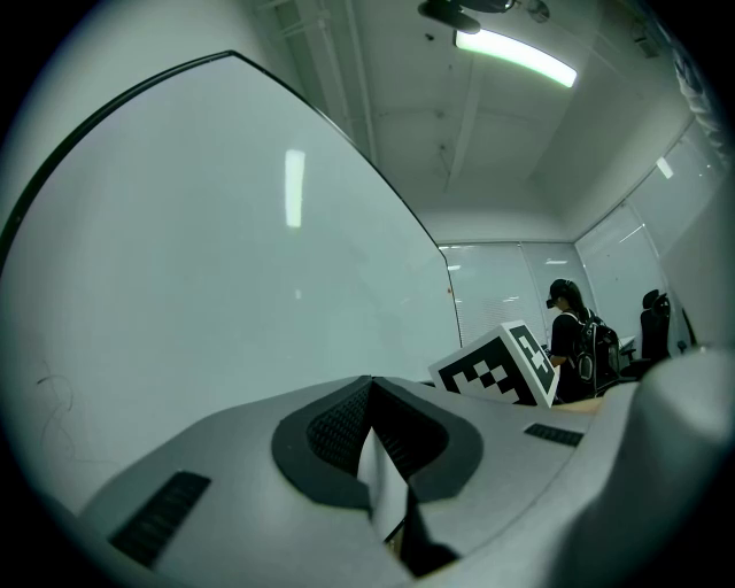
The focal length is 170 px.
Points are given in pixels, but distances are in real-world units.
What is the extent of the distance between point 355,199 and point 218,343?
317 millimetres

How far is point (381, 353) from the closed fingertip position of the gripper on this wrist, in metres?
0.165

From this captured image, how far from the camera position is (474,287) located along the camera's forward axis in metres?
1.844

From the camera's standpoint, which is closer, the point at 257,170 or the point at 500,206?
the point at 257,170

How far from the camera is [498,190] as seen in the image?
84.45 inches

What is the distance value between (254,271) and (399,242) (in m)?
0.363

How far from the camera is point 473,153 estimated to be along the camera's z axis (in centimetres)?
189.9

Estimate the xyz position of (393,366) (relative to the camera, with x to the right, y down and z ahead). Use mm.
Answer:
(42, 130, 285)

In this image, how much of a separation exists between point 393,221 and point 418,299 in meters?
0.222

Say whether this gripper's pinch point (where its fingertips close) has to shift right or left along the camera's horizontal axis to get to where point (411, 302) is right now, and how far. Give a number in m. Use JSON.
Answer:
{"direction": "right", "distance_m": 0.094}

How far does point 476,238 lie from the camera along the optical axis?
1.992 metres

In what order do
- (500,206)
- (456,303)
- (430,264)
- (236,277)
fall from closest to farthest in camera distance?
(236,277) → (430,264) → (456,303) → (500,206)

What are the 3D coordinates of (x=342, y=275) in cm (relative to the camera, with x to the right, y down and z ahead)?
(-3.7, -2.4, 23.8)

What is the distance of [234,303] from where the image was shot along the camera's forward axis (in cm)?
12.2

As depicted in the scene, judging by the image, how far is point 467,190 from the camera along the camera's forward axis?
2.216 metres

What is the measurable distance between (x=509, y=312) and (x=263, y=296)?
2.327 m

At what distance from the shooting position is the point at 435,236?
6.818 feet

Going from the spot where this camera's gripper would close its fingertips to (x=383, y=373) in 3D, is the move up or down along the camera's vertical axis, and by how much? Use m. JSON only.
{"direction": "down", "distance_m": 0.075}

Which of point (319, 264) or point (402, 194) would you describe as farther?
point (402, 194)

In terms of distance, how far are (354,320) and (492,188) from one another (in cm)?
322.9

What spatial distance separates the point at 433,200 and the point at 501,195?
45.57 inches

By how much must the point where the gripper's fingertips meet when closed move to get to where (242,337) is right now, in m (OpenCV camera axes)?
(-0.112, -0.017, 0.012)

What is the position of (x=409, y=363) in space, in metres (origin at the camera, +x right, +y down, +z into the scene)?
(0.082, 0.145, 0.334)

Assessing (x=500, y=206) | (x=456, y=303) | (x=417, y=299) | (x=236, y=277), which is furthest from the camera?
(x=500, y=206)

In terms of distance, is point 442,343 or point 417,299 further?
point 442,343

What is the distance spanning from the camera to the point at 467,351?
10.9 cm

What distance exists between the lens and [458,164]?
1892 mm
